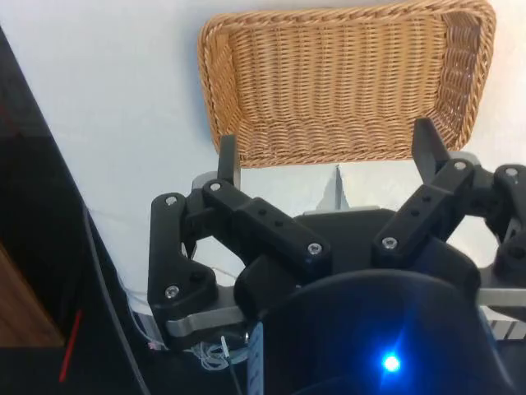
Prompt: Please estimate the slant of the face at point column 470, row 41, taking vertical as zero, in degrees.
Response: 21 deg.

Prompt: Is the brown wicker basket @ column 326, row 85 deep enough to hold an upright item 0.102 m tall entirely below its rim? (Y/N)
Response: N.

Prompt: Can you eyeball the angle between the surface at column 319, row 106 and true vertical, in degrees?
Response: 88 deg.

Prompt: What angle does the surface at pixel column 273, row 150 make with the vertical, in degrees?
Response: 17 deg.

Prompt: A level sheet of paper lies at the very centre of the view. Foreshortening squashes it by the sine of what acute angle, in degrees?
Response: 45 deg.

